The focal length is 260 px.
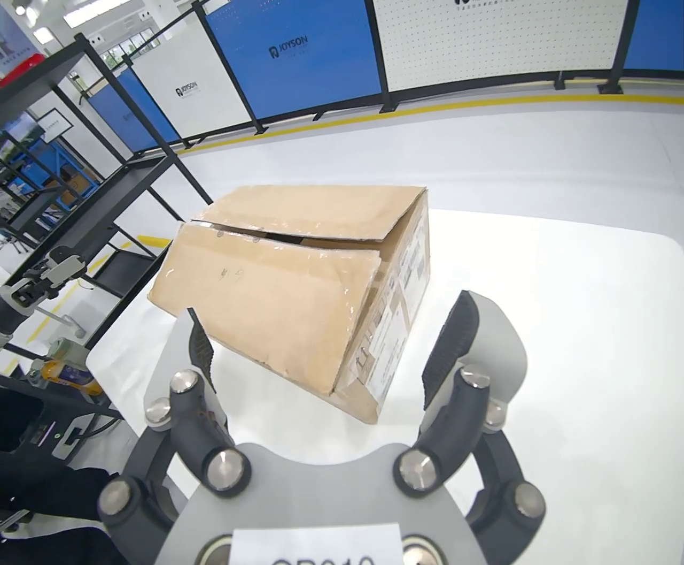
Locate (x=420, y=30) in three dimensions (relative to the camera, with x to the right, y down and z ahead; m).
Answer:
(0.566, -1.731, 1.628)

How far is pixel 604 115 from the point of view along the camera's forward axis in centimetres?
134.2

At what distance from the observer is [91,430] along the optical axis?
1.34 metres

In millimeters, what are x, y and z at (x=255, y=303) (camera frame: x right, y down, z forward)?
(-84, 21, 265)

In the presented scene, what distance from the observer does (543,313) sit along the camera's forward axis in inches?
12.84

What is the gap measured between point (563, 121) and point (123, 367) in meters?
2.29

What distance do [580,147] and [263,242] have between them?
1.80m

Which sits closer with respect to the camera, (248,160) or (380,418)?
(380,418)

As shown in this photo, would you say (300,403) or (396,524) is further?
(300,403)

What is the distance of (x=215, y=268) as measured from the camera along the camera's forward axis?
313 mm

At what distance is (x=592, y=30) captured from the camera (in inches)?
49.48

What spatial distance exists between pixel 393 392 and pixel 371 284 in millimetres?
178

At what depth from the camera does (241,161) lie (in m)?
2.41

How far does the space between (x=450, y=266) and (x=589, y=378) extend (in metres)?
0.21

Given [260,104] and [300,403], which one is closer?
[300,403]

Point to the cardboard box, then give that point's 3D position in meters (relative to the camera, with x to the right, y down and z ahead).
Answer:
(298, 278), at (-0.039, -0.004, 0.256)

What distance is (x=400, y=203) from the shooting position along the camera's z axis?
10.58 inches

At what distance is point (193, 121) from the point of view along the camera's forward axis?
285.3 cm
